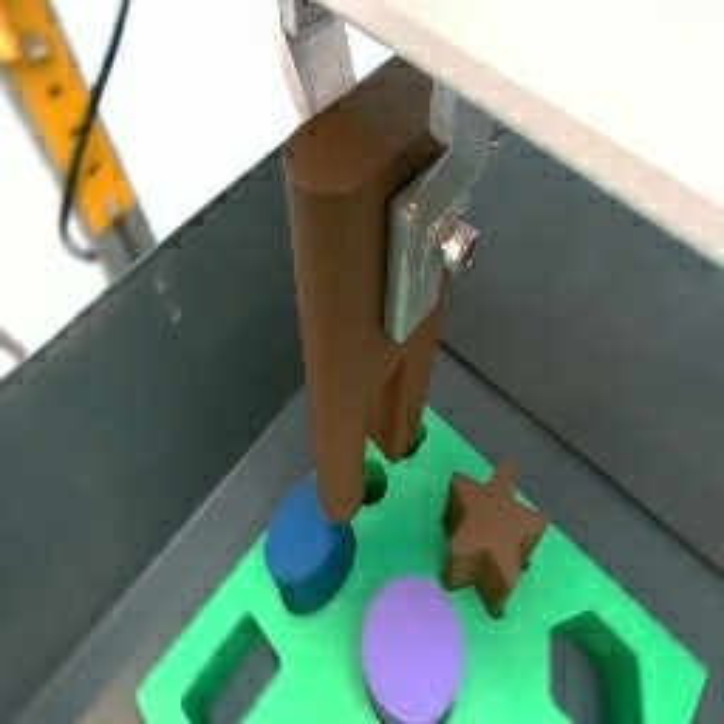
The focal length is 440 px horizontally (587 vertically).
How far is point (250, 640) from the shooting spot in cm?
29.0

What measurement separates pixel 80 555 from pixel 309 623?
0.533 feet

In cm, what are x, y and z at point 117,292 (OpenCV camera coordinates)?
(-14.7, -3.2, 27.2)

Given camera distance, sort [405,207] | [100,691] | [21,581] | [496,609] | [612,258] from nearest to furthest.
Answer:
[405,207] < [496,609] < [21,581] < [100,691] < [612,258]

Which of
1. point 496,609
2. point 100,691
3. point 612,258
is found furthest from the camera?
point 612,258

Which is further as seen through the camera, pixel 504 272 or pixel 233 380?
pixel 504 272

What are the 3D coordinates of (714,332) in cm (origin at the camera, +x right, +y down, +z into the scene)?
(24.5, -1.5, 29.7)

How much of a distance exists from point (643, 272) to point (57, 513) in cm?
41.9

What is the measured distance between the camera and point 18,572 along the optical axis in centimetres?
27.0

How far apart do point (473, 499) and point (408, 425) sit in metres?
0.050

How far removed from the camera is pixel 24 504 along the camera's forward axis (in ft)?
0.862

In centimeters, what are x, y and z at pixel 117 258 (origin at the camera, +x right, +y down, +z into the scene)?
(-17.3, -5.7, 32.0)

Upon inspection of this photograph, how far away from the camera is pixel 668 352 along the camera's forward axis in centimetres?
31.2

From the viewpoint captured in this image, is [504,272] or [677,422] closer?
[677,422]

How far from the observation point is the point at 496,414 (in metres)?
0.377

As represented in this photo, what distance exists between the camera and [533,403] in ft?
1.203

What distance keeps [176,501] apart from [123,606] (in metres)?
0.067

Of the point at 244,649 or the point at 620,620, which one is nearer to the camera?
the point at 620,620

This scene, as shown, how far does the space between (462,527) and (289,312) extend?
0.202 metres

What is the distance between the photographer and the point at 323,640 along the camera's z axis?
26.0cm

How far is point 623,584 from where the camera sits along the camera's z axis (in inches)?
12.18

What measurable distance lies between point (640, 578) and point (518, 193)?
0.236 meters

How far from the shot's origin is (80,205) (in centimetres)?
28.4
